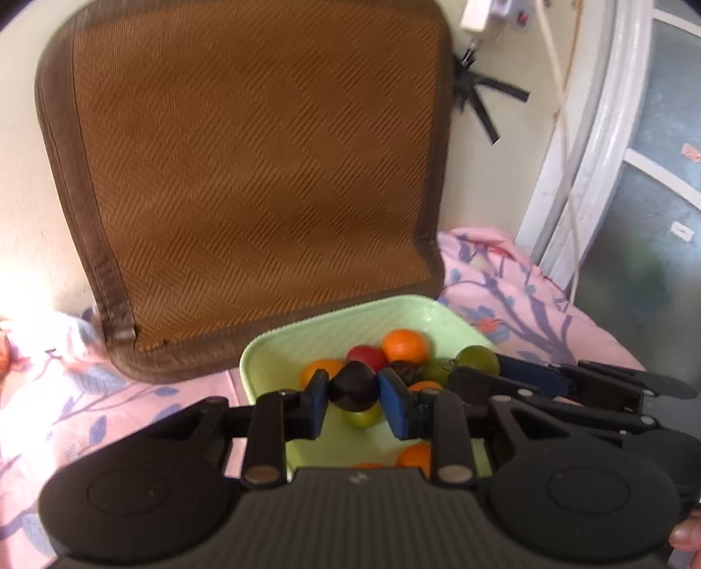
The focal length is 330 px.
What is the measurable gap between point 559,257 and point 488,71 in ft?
1.123

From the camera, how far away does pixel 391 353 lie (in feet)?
0.816

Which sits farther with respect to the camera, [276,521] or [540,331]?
[540,331]

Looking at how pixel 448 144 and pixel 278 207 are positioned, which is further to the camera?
pixel 448 144

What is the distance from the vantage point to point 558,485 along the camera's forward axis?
4.9 centimetres

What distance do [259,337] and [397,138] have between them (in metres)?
0.228

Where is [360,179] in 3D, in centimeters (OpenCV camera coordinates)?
(0.2, -11.8, 30.2)

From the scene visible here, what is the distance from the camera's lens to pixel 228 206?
0.258 m

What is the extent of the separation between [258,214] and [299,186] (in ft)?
0.146

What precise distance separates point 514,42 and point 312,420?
474 millimetres

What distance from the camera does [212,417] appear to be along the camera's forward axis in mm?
83

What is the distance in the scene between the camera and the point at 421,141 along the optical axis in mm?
305

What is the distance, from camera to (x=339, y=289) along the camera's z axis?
34.1 centimetres

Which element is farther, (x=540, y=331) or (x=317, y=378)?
(x=540, y=331)

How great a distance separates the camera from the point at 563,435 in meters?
0.068

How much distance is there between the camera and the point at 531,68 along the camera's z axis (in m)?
0.327

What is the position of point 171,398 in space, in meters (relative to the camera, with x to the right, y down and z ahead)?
(-0.144, 0.075, 0.214)

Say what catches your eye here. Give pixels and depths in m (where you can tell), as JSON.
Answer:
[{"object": "brown woven cushion", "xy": [246, 174], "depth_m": 0.249}, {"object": "glass door", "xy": [648, 218]}, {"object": "dark purple plum", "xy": [352, 388], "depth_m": 0.141}, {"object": "red fruit", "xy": [366, 356]}, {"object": "light green basin", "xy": [280, 350], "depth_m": 0.220}]
